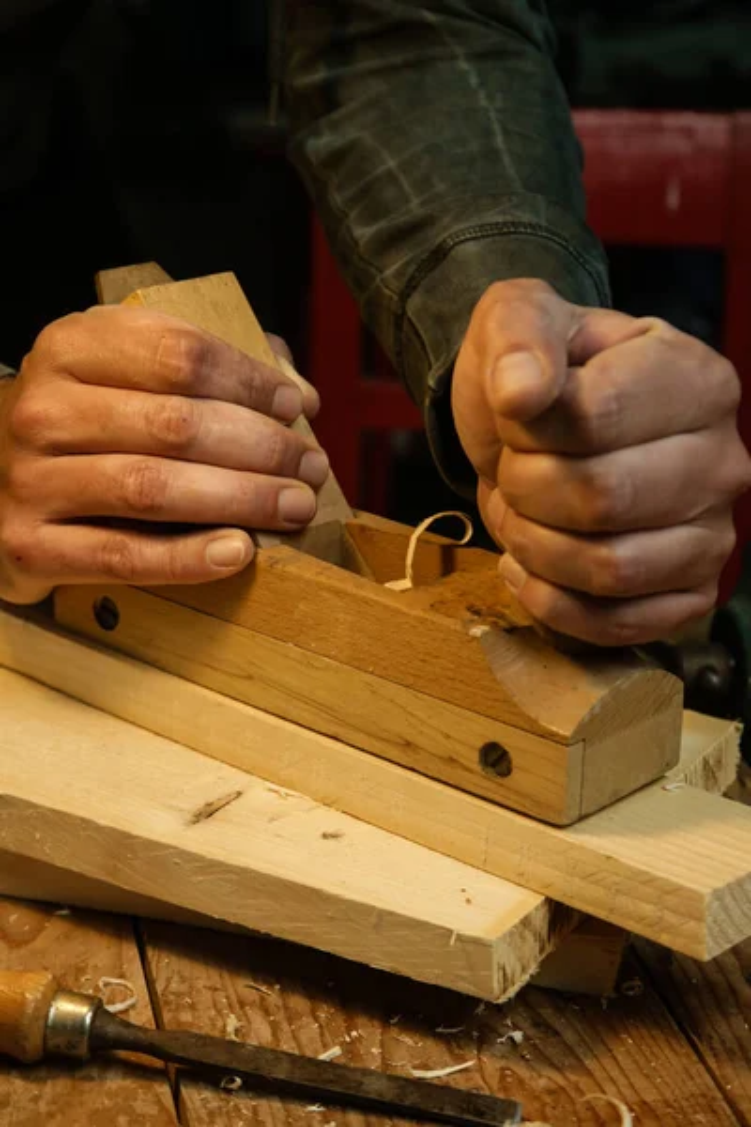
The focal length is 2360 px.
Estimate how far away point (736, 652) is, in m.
0.916
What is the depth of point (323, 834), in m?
0.731
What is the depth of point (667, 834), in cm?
70.3
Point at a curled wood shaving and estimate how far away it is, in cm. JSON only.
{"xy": [415, 541], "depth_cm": 78.1}
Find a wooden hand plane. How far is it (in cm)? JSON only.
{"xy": [387, 643], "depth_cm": 72.7}
